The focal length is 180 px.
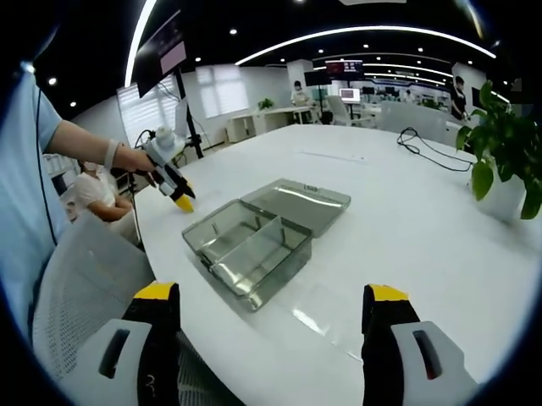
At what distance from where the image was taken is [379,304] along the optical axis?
0.104 metres

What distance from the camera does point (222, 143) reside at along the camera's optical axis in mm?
4880

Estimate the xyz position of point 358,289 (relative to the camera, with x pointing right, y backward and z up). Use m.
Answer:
(0.101, -0.175, -0.097)

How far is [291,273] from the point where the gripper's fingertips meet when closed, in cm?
8.1

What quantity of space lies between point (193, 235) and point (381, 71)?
689.6cm

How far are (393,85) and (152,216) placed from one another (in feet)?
22.551

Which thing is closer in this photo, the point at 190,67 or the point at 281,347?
the point at 281,347

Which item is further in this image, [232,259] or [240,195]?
[240,195]

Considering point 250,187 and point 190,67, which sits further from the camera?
point 190,67

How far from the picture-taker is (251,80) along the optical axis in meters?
4.582

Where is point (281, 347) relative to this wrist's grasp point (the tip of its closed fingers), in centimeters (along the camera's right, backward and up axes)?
(0.6, -1.2, -7.8)

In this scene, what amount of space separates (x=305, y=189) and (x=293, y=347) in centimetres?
26.7

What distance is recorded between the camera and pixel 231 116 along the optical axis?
4691mm

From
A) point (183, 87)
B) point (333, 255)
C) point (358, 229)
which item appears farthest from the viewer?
point (183, 87)

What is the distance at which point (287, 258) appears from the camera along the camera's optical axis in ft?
0.590

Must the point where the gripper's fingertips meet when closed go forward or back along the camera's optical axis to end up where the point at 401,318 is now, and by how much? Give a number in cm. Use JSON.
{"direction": "back", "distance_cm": 4.6}

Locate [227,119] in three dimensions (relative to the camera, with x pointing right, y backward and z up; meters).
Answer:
(-1.286, -4.659, 2.528)

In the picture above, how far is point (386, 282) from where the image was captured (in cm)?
17.1

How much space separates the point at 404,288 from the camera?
15.4cm

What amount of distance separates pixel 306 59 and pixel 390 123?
514.4cm

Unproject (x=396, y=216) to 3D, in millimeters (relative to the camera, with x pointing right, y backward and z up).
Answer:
(220, -260, -17)

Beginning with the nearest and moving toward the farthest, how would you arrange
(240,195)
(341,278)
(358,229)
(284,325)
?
(284,325)
(341,278)
(358,229)
(240,195)

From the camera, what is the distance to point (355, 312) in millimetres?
152

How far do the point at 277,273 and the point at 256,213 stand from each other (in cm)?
12.9

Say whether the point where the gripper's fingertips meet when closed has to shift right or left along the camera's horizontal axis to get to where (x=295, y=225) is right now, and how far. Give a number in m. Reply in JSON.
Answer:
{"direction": "right", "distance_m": 0.027}

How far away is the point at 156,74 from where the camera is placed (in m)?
0.644

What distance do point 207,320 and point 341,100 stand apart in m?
2.238
